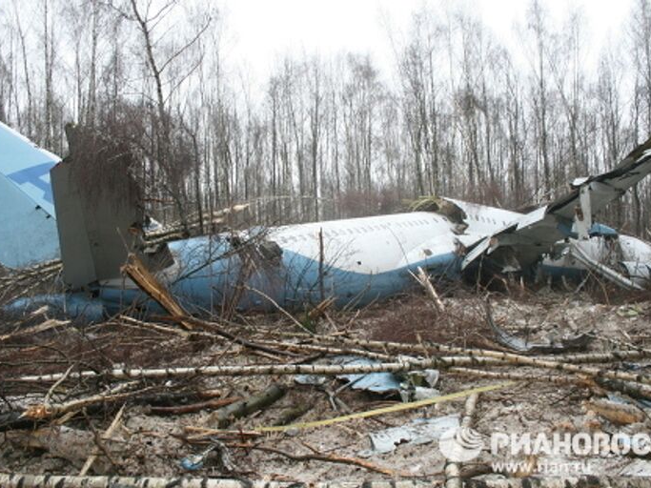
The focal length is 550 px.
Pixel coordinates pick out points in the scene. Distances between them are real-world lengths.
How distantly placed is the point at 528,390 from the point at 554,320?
389 centimetres

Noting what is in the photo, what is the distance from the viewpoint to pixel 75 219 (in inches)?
311

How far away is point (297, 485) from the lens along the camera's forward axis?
10.4 feet

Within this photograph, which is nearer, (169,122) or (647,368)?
(647,368)

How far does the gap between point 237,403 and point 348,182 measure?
132 ft

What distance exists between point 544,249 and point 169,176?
26.5 feet

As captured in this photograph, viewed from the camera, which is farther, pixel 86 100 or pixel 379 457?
pixel 86 100

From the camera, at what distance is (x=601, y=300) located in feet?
34.9

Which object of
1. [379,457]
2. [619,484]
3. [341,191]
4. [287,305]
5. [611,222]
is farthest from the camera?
[341,191]

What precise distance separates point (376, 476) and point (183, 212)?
26.4 ft

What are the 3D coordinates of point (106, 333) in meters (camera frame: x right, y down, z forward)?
(-2.85, 1.16, 7.22)

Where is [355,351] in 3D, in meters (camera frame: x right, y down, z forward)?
(0.28, 1.02, 5.18)

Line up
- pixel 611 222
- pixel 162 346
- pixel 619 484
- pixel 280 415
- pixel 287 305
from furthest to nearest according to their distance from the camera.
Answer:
pixel 611 222 > pixel 287 305 > pixel 162 346 > pixel 280 415 > pixel 619 484

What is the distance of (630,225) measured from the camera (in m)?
31.7

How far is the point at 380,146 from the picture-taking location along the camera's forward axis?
4452 centimetres

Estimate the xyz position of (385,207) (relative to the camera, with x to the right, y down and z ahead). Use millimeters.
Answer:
(3706, -2262, 33662)

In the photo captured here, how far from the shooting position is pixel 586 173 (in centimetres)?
3561

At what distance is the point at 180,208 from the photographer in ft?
34.2

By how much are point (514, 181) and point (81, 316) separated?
105ft

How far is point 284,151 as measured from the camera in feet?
138

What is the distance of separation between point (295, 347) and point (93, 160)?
4483mm

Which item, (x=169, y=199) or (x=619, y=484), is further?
(x=169, y=199)

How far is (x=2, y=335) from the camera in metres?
6.32
